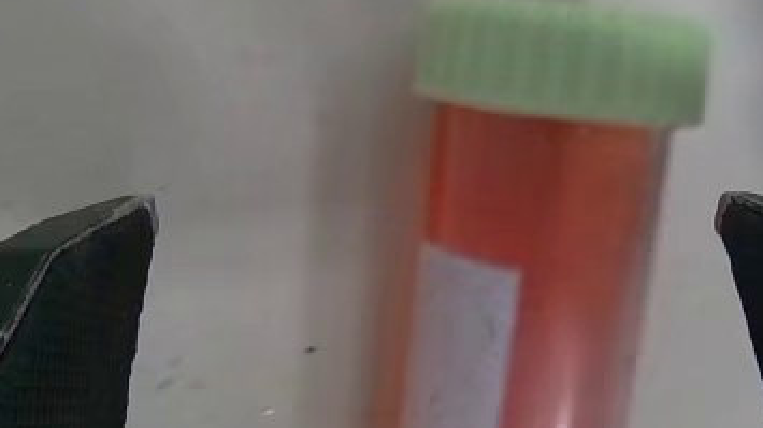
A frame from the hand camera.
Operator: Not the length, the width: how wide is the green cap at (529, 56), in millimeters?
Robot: 13 mm
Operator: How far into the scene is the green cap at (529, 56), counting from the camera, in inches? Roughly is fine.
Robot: 4 in
